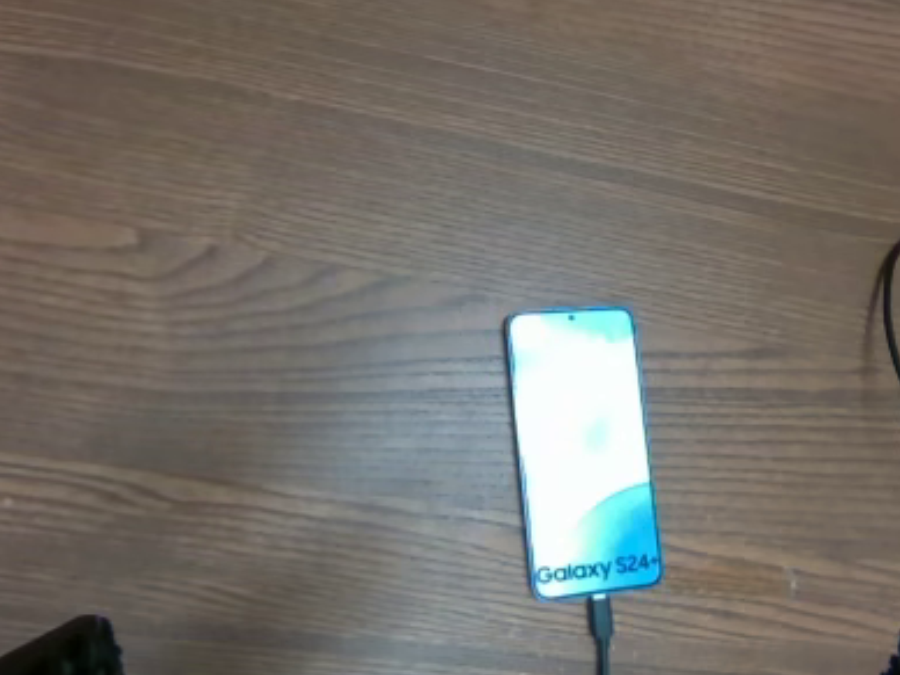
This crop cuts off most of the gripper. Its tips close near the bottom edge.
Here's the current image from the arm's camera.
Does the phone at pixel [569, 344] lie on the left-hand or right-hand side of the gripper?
Right
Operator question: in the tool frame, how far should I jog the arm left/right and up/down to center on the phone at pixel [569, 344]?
Right: 4.6 centimeters / down: 9.0 centimeters
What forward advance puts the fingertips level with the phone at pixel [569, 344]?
31.9 centimeters
